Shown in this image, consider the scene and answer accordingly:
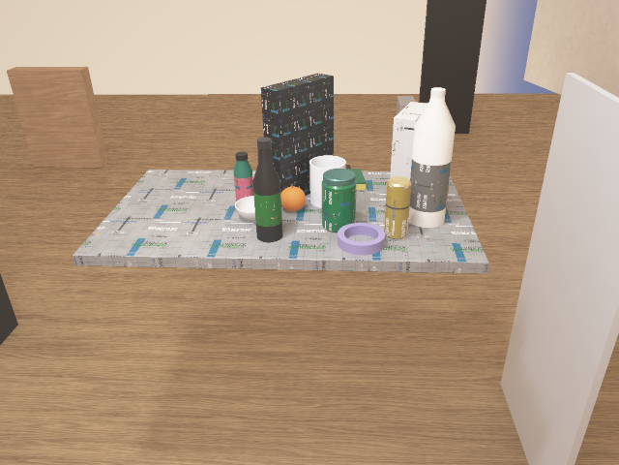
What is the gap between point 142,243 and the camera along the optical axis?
1.188 m

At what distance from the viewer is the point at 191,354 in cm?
209.2

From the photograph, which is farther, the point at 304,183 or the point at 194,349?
the point at 194,349

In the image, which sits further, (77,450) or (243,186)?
(77,450)

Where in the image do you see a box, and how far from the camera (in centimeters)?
(299, 126), 129.6 centimeters

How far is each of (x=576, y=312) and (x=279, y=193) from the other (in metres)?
0.802

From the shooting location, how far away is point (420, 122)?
44.94 inches

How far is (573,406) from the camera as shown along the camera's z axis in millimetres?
1320

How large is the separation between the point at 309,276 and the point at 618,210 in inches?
63.64

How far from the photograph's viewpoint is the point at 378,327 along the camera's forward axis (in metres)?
2.214

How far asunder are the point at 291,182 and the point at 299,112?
176 mm

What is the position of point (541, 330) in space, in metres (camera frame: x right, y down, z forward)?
(0.679, 0.288, 1.538)

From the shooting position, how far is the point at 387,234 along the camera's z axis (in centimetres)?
118.7

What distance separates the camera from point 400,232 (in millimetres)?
1174

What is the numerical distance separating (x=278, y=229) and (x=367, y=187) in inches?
14.54

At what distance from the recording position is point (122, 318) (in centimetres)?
230.3

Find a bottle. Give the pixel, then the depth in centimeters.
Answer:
[267,195], 112.7 centimeters

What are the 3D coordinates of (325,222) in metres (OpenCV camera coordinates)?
(0.037, -0.024, 1.215)

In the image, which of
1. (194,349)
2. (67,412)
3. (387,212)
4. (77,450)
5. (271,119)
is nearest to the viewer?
(387,212)
